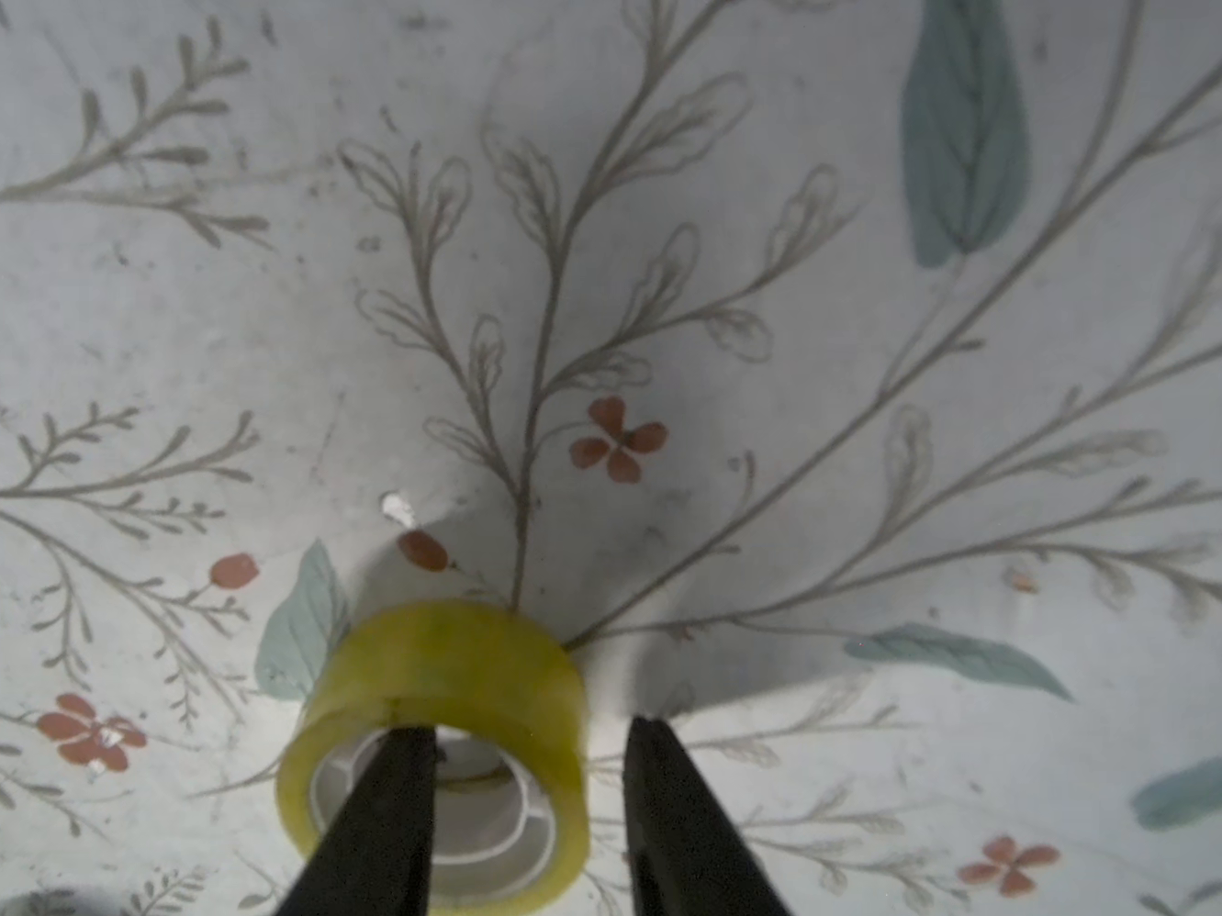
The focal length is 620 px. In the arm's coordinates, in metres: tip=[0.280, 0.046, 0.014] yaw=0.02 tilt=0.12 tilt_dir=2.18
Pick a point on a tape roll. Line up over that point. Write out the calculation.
Tape roll: pixel (449, 665)
Going straight down, the gripper lands at: (541, 750)
Gap right in the picture ≈ -0.013 m
Gap up in the picture ≈ 0.018 m
Picture right, in the arm's axes = (cos(yaw), sin(yaw)) = (cos(0.02), sin(0.02)) = (1.000, 0.020)
Picture up, in the arm's axes = (-sin(yaw), cos(yaw)) = (-0.020, 1.000)
Move = gap right · picture right + gap up · picture up = -0.013 · (1.000, 0.020) + 0.018 · (-0.020, 1.000) = (-0.013, 0.018) m
New position = tip + move = (0.280, 0.046) + (-0.013, 0.018) = (0.267, 0.064) m
Distance to move = √((-0.013)² + 0.018²) = 0.022 m
Lined up already (within 0.02 m)? 0.022 ≥ 0.02, so no
